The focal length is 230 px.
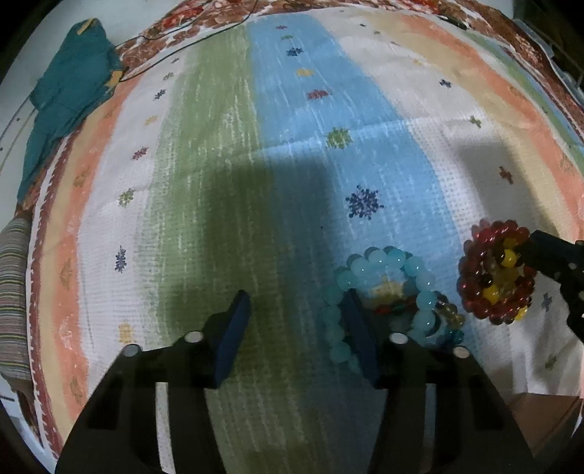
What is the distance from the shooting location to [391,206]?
0.429 ft

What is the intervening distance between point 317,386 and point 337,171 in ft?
0.439

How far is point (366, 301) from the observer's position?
0.117 metres

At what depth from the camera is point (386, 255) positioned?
0.123m

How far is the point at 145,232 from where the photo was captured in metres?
0.146

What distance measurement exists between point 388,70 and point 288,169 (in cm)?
17.1

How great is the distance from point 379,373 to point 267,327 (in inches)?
2.82

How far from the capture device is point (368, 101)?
0.161 meters

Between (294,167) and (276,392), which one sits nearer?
(276,392)

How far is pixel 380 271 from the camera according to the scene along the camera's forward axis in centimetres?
12.1

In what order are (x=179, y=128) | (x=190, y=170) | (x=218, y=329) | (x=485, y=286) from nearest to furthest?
(x=218, y=329), (x=485, y=286), (x=190, y=170), (x=179, y=128)

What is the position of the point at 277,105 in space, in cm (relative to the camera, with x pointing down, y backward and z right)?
(-12.0, -17.3, -1.6)

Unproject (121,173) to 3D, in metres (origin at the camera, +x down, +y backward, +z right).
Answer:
(-0.071, -0.176, -0.184)

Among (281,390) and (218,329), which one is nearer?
(218,329)

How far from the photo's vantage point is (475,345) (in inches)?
3.79

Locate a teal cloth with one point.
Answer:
(69, 95)

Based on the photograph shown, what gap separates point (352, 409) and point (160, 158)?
9.63 inches

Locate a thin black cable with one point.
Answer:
(173, 53)

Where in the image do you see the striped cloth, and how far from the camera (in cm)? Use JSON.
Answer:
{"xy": [226, 153], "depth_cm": 16.2}

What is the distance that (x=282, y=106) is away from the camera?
0.563 ft
